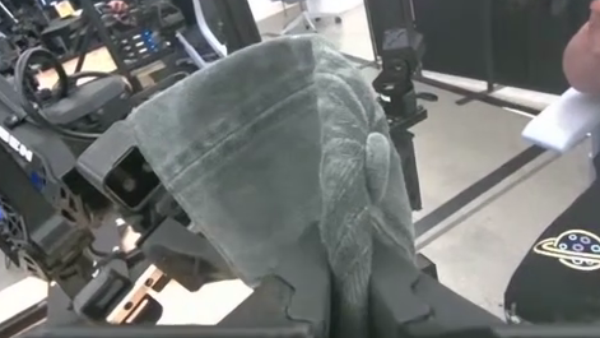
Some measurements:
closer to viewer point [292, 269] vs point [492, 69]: Point [292, 269]
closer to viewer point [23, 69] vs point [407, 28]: Point [23, 69]
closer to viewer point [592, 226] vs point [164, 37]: Point [592, 226]
